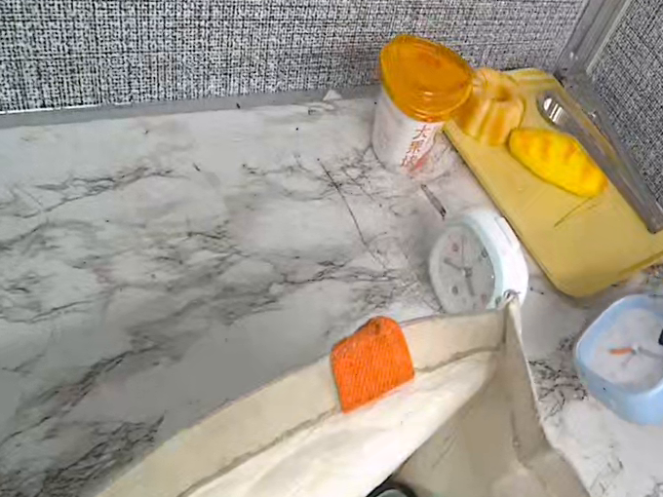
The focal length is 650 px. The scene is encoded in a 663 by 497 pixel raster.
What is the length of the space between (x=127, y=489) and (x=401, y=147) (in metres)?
0.441

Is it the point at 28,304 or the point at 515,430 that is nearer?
the point at 515,430

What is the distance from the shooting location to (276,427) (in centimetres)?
30.9

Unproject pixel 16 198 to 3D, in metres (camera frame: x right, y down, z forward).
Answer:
(-0.230, -0.036, 0.573)

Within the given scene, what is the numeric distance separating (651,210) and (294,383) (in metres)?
0.584

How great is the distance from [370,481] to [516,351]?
96 millimetres

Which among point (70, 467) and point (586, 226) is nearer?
point (70, 467)

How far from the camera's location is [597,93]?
860 mm

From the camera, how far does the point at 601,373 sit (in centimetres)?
48.3

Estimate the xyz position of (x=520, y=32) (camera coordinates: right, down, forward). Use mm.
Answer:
(251, -264, 822)

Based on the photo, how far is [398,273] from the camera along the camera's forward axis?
605mm

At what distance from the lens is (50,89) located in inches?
25.26

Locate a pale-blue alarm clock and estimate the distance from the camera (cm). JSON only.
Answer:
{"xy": [629, 361], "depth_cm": 47.8}

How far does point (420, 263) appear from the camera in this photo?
0.618 m

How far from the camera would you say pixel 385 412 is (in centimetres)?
31.9

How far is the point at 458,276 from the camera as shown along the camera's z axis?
56.5 centimetres

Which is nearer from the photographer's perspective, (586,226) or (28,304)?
(28,304)

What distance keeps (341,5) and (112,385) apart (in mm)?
408
